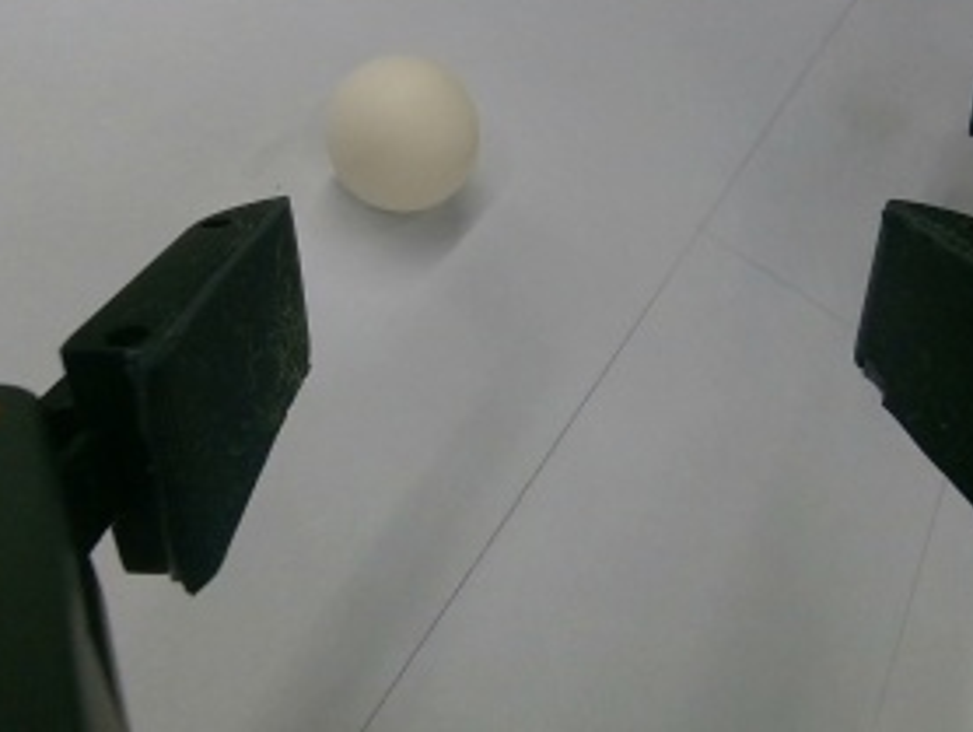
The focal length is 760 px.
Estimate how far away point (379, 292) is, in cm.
19.5
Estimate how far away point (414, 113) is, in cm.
18.1
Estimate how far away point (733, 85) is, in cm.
27.4
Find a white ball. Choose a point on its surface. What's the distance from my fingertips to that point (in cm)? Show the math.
Where the fingertips would meet: at (568, 278), depth ≈ 10.8 cm
White ball: at (404, 120), depth ≈ 18.1 cm
Forward = object depth - fingertip depth = 18.1 - 10.8 = 7.3 cm
Right of the fingertips ≈ -3.6 cm
Down from the fingertips ≈ -4.1 cm
Total distance = √(forward² + right² + down²) = √(7.3² + (-3.6)² + (-4.1)²) = 9.1 cm
